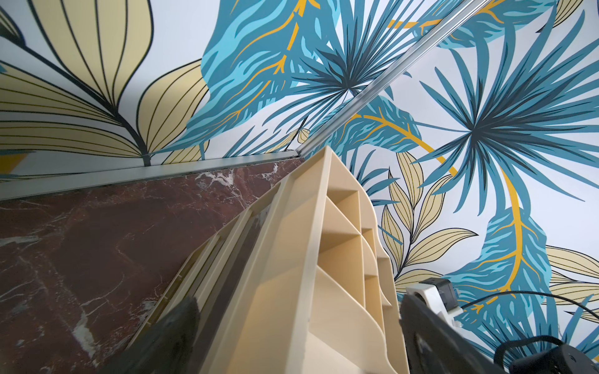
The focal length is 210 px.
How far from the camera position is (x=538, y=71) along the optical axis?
0.48m

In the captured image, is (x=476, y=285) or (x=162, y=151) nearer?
(x=162, y=151)

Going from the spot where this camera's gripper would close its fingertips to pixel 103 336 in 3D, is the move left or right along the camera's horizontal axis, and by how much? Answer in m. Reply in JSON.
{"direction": "left", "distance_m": 0.217}

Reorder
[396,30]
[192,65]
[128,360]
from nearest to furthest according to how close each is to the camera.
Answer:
[128,360], [192,65], [396,30]

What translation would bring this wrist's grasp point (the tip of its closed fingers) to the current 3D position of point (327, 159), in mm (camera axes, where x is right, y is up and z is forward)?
(21, 69, 62)

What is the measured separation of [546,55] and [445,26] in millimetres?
223

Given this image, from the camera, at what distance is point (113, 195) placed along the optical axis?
300mm

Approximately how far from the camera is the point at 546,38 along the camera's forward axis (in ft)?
1.54

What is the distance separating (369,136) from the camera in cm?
69.8

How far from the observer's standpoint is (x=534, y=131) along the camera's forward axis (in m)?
0.50

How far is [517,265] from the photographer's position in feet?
1.84

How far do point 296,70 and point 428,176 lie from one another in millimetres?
493

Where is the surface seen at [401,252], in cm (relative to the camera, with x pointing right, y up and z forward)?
(34.7, -21.2, 70.9)

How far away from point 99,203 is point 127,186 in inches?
1.65

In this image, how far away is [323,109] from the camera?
62.9 centimetres

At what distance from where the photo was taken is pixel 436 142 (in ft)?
1.99

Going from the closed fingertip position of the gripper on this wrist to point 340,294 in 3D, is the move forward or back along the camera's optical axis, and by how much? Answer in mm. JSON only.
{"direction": "forward", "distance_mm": 36}

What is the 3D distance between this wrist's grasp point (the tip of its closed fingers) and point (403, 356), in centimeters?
15.7

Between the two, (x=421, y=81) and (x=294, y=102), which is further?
(x=421, y=81)

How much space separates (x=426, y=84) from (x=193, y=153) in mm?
638

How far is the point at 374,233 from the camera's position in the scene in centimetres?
22.0

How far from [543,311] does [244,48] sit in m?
0.90

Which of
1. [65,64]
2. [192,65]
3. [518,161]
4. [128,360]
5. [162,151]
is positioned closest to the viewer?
[128,360]

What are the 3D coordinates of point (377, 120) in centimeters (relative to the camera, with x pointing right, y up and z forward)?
(25.4, 19.8, 67.9)

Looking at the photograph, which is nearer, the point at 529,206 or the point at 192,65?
the point at 192,65

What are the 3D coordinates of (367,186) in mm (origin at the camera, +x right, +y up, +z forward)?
(239, -1, 729)

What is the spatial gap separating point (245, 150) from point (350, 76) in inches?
12.75
